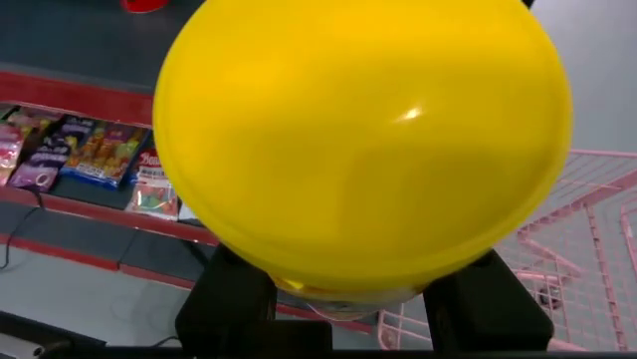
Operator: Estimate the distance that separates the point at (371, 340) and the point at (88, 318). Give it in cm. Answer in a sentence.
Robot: My estimate is 92.7 cm.
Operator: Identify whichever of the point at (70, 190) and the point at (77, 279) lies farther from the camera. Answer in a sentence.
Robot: I think the point at (77, 279).
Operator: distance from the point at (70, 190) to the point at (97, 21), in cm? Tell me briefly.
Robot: About 50.2 cm.
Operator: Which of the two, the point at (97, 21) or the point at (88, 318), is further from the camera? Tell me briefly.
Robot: Probably the point at (88, 318).
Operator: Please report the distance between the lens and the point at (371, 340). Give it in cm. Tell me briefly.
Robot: Roughly 105.2 cm from the viewpoint.
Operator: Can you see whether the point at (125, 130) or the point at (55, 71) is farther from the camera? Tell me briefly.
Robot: The point at (125, 130), by depth.
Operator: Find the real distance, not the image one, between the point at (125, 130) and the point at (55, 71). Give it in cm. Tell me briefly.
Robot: About 46.6 cm, straight-line.
